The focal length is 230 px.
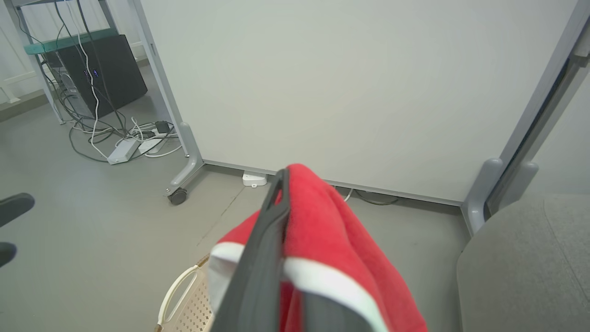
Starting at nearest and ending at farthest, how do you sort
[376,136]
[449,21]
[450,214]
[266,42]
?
[449,21] → [266,42] → [376,136] → [450,214]

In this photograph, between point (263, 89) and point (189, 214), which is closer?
point (263, 89)

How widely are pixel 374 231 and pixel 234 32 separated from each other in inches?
26.76

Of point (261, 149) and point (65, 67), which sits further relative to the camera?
point (65, 67)

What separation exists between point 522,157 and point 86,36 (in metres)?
2.13

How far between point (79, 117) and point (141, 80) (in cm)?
55.1

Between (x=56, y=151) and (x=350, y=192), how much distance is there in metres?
1.61

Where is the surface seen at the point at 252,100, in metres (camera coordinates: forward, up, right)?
(0.668, 0.190, -0.118)

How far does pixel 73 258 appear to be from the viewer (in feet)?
2.17

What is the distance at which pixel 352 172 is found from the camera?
0.71 m

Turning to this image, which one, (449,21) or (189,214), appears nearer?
(449,21)

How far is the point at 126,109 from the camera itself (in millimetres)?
1674

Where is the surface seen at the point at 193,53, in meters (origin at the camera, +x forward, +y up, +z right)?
(0.635, 0.319, -0.282)

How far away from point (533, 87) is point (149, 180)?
1.24 metres

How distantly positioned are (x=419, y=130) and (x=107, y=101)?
188.7 centimetres

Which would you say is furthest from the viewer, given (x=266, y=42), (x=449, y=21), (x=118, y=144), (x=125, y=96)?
(x=125, y=96)

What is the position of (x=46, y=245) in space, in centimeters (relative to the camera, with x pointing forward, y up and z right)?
(70.3, -27.0, -82.2)

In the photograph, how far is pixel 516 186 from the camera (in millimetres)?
559

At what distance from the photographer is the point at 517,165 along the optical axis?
1.757 feet

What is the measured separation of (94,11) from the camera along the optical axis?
1.44m

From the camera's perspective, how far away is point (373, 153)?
64.4cm

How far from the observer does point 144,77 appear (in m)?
2.12

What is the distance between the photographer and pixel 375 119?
58.2cm
